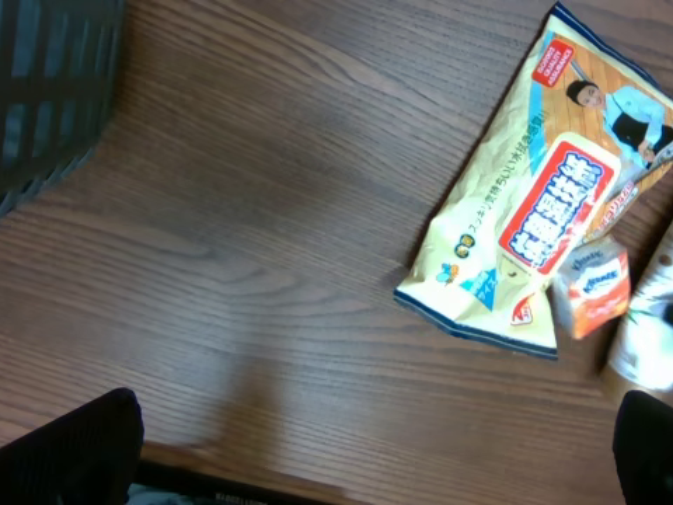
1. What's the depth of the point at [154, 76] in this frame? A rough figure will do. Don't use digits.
thirty-one centimetres
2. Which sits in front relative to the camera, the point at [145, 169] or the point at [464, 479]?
the point at [145, 169]
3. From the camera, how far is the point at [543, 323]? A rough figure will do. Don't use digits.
thirty-four centimetres
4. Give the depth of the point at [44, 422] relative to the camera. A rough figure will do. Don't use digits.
thirty-nine centimetres
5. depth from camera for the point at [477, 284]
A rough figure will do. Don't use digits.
thirty-four centimetres
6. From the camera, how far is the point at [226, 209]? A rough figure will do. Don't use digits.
thirty-three centimetres
